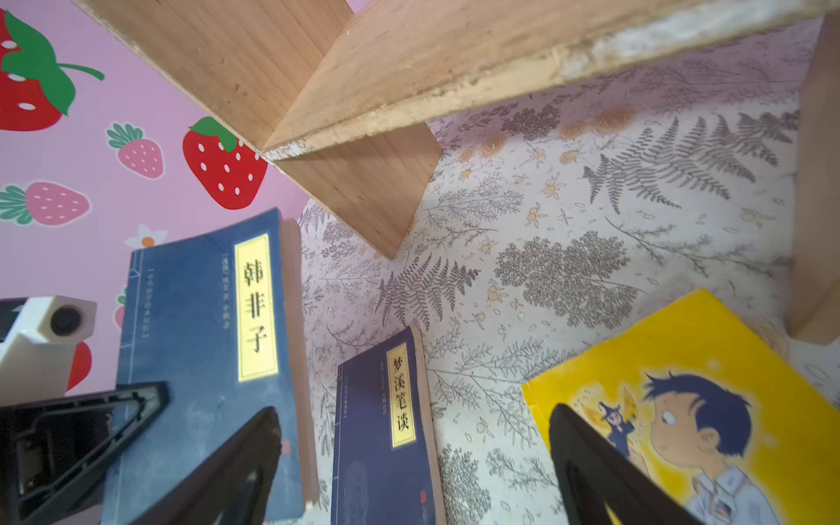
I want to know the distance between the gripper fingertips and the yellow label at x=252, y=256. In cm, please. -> Estimated at 17.7 centimetres.
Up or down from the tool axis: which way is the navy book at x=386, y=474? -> Go down.
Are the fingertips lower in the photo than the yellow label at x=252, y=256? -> Yes.
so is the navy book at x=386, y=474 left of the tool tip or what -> yes
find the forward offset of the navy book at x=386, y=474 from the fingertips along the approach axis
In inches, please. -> Approximately 3.9 inches.
